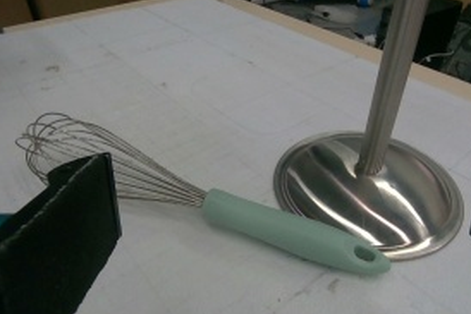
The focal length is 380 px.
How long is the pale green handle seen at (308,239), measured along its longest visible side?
0.125 metres
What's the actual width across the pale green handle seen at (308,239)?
0.024 metres
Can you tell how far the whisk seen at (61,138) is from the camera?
0.353 metres
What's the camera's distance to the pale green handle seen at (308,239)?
0.234 metres
